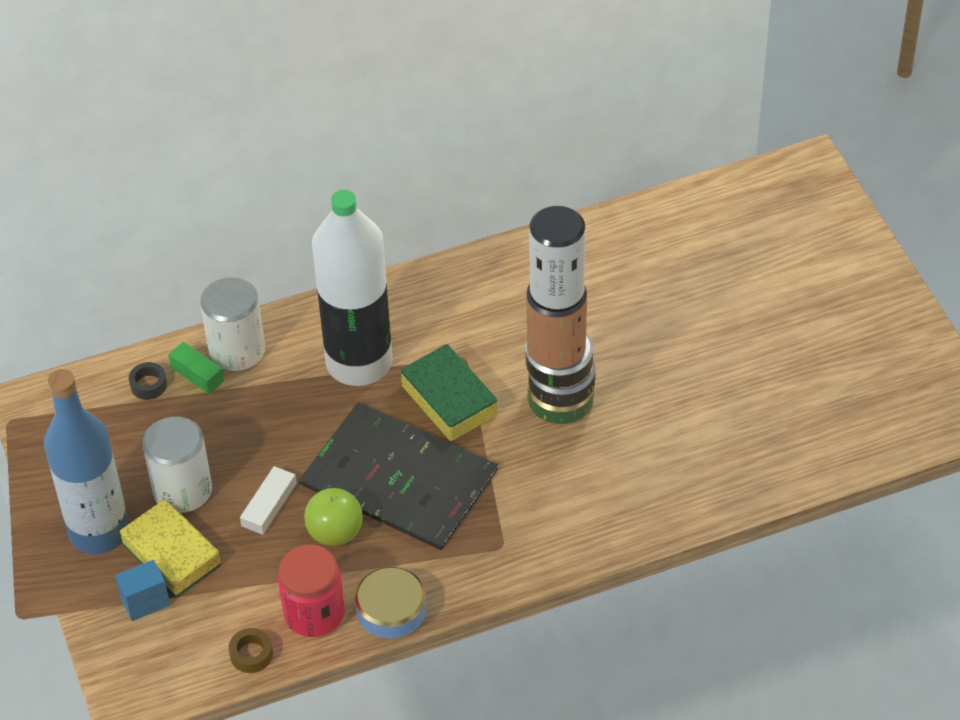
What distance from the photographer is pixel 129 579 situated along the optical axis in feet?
9.622

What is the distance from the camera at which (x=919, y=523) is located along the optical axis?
399.2 cm

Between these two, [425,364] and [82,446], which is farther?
[425,364]

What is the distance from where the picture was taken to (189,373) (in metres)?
3.174

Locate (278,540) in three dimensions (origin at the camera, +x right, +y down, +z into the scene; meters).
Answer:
(-0.249, 0.223, 3.029)

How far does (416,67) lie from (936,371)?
817 millimetres

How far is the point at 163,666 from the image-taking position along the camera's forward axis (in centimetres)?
292.0

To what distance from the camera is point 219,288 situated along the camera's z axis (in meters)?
3.142

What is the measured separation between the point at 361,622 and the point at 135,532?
1.002 feet

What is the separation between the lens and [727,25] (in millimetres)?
3529

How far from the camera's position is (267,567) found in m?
3.004

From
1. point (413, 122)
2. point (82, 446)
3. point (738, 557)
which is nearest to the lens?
point (82, 446)

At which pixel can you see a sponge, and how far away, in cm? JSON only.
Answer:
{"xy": [449, 392], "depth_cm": 312.4}

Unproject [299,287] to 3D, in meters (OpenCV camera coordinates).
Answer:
(-0.266, -0.107, 3.613)

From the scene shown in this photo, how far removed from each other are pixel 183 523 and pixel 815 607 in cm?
127.6

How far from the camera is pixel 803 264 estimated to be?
3.290 m

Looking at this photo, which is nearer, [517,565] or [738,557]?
[517,565]

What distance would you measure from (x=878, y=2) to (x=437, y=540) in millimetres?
2136
